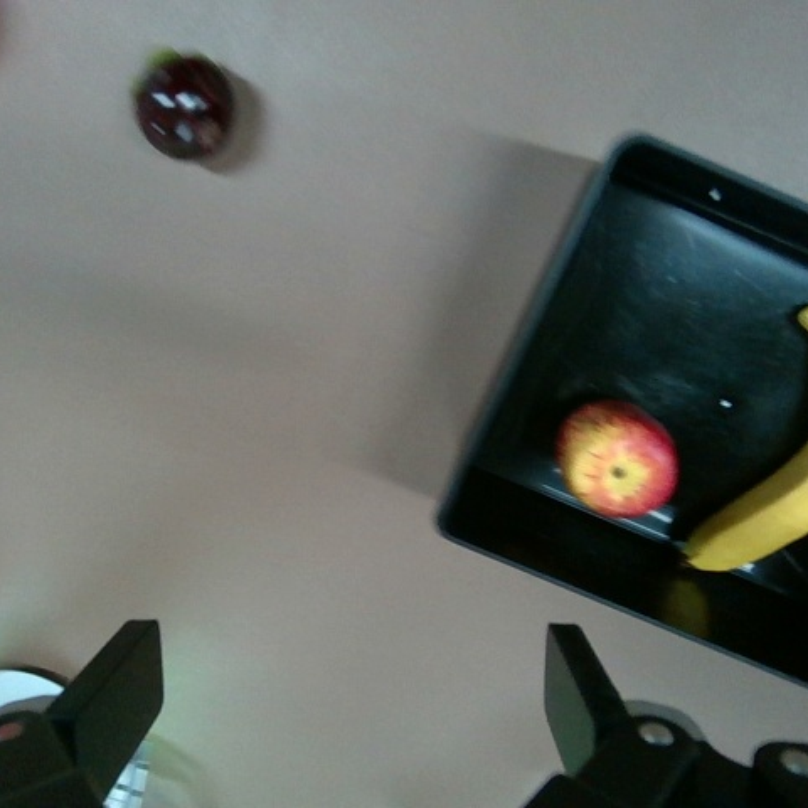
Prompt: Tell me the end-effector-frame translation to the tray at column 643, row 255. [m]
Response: 0.170 to the right / 0.140 up / 0.267 forward

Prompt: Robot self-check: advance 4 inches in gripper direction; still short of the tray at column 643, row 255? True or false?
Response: true

